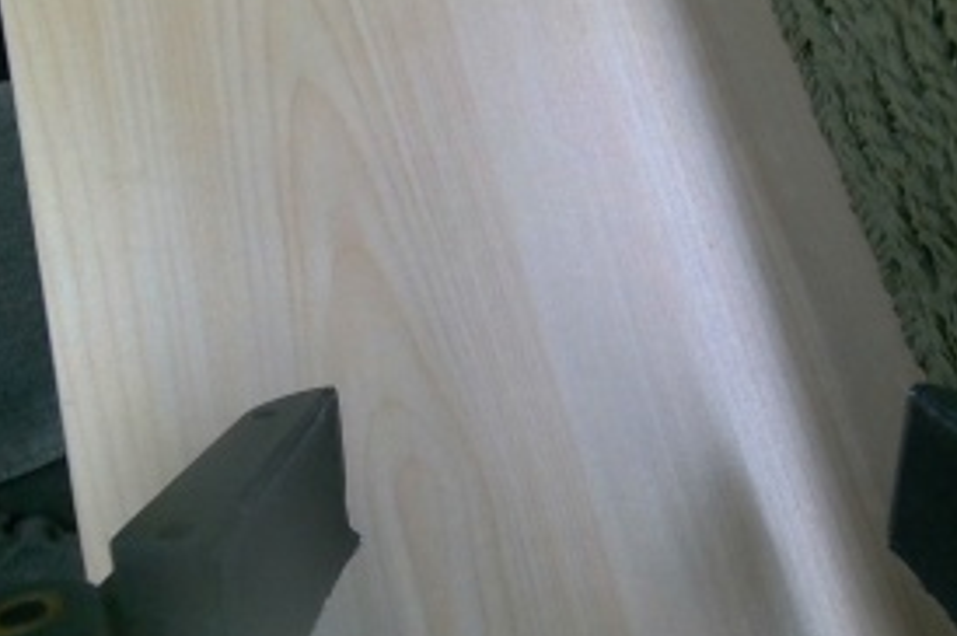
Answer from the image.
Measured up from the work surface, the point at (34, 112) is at 0.00 metres.
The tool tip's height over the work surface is 0.05 metres.
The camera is 0.16 metres above the work surface.
